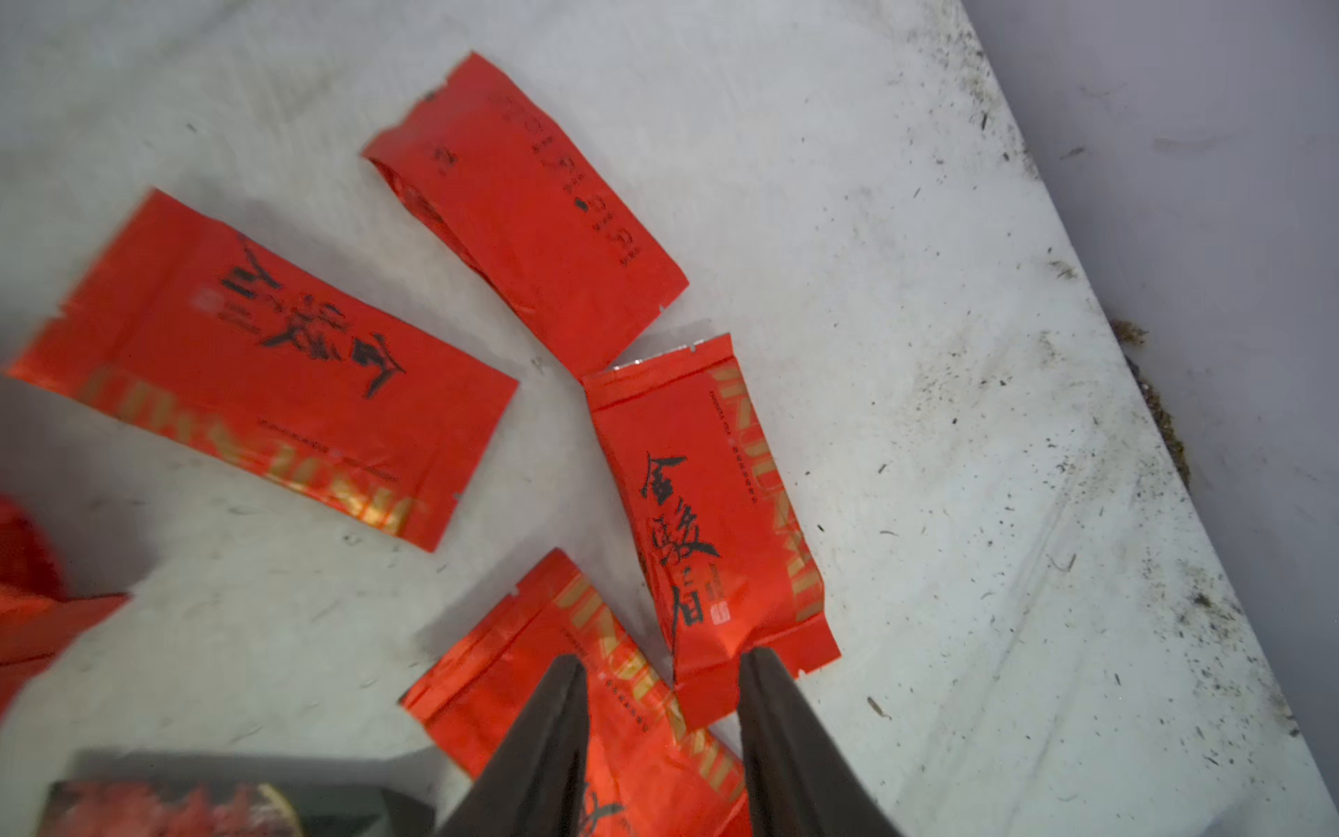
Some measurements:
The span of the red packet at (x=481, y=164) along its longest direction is 102 millimetres.
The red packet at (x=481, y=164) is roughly 52 millimetres across.
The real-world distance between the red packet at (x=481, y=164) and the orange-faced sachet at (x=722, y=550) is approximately 135 millimetres.
